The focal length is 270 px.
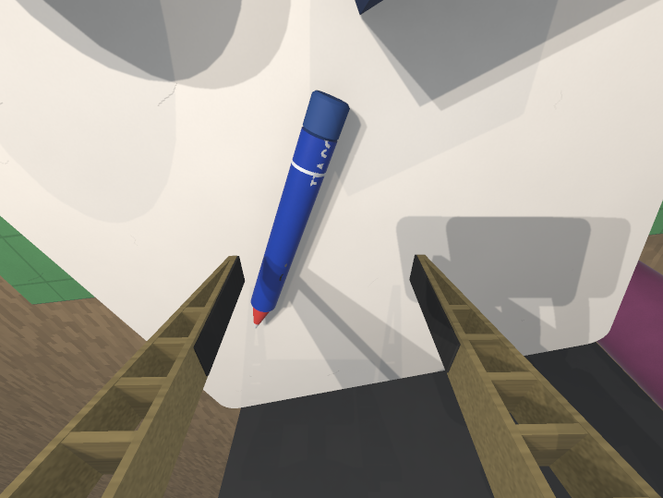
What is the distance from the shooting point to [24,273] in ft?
0.44

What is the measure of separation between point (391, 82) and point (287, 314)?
123mm

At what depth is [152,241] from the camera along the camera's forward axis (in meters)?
0.12

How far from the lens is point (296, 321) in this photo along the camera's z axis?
0.16 metres

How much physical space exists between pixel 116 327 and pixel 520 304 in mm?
1641

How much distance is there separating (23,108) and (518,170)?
184mm

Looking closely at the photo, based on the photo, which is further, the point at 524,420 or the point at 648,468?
the point at 648,468

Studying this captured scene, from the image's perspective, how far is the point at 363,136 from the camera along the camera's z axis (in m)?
0.10

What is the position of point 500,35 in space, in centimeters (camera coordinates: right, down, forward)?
(5.2, -6.6, 8.3)

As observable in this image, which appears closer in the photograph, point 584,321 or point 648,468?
point 584,321

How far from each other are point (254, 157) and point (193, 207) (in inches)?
1.43

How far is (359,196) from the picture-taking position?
0.370ft

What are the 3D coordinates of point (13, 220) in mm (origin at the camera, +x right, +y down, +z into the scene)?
(-141, -13, 117)

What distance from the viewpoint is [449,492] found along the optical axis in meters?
0.29

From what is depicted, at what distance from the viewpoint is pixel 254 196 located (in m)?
0.11

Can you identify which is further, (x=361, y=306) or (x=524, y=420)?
(x=361, y=306)

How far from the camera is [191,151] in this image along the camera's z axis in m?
0.10
